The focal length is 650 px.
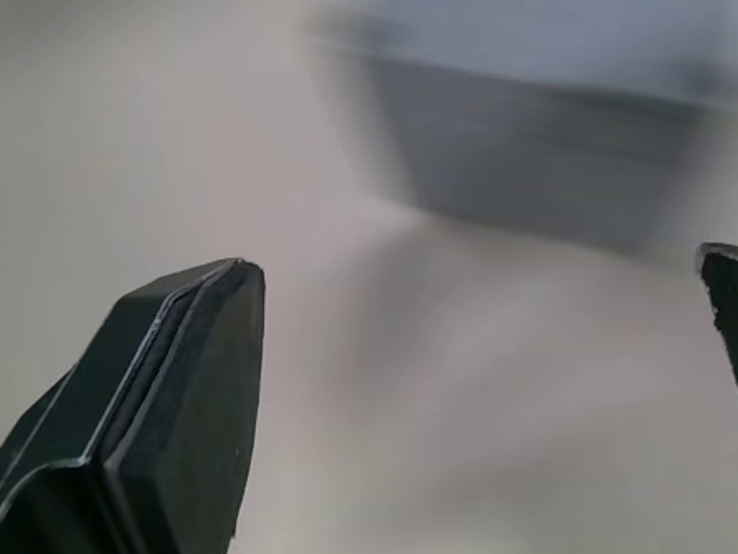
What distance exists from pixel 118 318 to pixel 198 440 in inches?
0.65

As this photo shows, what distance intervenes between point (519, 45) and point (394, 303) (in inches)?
2.30

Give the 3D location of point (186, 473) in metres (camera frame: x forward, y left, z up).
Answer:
(0.067, 0.018, -0.020)

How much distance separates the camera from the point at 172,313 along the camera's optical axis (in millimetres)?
75

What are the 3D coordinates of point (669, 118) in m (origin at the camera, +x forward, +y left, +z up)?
(0.092, -0.044, 0.023)

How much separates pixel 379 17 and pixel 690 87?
49 mm

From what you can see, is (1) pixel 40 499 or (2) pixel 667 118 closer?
(1) pixel 40 499

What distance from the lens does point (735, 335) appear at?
90 mm

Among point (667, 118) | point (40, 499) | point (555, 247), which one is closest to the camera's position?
point (40, 499)

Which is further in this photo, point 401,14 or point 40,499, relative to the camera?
point 401,14

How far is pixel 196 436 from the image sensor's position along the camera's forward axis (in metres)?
0.07

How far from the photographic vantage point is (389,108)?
0.12 meters

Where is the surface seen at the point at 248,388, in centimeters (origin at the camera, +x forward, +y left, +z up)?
(9.0, 1.6, -1.5)

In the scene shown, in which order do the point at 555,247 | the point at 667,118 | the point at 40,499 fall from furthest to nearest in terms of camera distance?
1. the point at 555,247
2. the point at 667,118
3. the point at 40,499

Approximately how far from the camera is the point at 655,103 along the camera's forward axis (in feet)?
0.29

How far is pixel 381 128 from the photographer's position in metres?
0.12

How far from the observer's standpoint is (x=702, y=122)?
9.0cm

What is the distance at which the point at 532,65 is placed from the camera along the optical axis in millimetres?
95

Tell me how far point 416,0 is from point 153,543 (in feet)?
0.28

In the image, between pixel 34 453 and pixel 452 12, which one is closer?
pixel 34 453

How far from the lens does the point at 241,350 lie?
0.287 feet

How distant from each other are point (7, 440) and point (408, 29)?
0.08m

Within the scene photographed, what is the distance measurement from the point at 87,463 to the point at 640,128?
84mm
